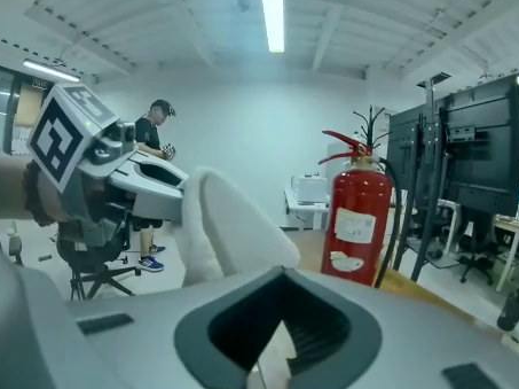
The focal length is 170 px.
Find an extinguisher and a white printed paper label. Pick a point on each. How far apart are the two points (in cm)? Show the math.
Extinguisher: at (360, 191), depth ≈ 29.3 cm
White printed paper label: at (355, 227), depth ≈ 29.5 cm
Gap in the image plane ≈ 6.8 cm
Depth gap = 29.5 − 29.3 = 0.2 cm
Distance = √(gap in the image plane² + depth gap²) = √(6.8² + 0.2²) = 6.8 cm
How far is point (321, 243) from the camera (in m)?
0.863
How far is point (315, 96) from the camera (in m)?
2.541
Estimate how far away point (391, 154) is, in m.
1.455
